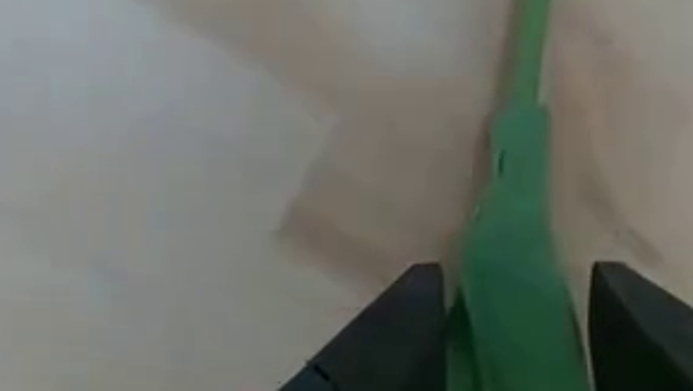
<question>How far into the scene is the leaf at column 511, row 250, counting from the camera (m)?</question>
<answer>I'd estimate 0.112 meters.</answer>
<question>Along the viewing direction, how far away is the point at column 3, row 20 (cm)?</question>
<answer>The depth is 11.8 centimeters.</answer>
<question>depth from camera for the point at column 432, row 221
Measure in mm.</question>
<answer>Somewhere near 120 millimeters.</answer>
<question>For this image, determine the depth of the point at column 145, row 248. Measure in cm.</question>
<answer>The depth is 12.0 centimeters.</answer>
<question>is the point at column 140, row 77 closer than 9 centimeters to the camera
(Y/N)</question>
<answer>N</answer>
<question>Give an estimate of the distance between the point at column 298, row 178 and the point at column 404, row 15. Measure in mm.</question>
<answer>Close to 29 millimeters.</answer>
